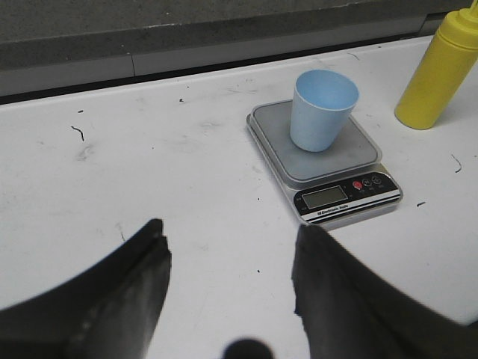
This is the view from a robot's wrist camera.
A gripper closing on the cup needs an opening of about 6.7 centimetres.
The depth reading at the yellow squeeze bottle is 49.2 centimetres.
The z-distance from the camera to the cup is 46.0 centimetres.
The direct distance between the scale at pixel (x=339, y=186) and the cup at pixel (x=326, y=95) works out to 11.6 centimetres.
